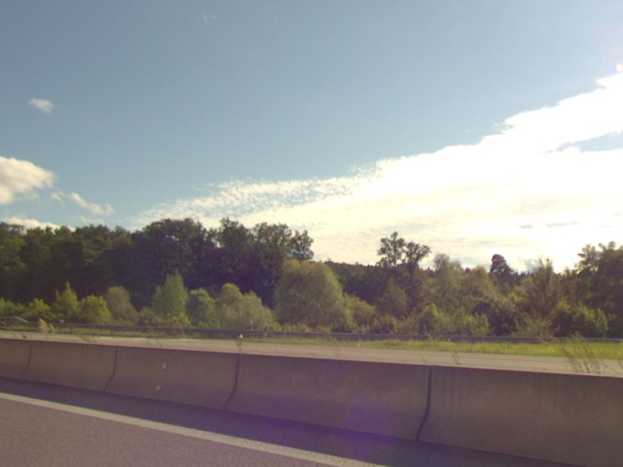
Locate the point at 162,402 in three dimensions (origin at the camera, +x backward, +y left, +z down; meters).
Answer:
(-11.35, 2.24, 2.51)

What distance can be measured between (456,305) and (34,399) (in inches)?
2099

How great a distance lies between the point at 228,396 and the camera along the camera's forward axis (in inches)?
410

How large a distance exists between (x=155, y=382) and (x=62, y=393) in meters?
2.67

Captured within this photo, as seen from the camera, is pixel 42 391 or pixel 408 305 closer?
pixel 42 391

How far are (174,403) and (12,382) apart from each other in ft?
19.6

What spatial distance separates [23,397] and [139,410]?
3276mm

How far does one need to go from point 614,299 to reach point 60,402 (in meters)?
54.3

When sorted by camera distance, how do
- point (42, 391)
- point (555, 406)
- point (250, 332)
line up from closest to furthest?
point (555, 406)
point (42, 391)
point (250, 332)

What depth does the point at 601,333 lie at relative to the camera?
5095 cm

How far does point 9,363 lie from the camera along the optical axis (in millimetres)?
16082

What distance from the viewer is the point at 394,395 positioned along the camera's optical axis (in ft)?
26.7

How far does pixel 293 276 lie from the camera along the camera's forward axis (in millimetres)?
66537

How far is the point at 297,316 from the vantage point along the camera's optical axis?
6807 centimetres

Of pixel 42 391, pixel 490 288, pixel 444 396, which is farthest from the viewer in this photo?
pixel 490 288

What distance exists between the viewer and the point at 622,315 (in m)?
55.6

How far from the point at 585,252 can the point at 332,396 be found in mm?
57871

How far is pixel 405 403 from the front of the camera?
803 cm

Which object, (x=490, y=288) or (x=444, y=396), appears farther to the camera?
(x=490, y=288)

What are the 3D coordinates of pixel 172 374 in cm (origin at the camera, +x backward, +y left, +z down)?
(-1156, 213, 215)

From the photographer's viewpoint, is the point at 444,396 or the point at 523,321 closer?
the point at 444,396

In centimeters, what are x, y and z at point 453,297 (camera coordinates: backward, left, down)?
(-6892, -1370, 588)

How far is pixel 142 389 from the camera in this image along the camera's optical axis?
1199 cm
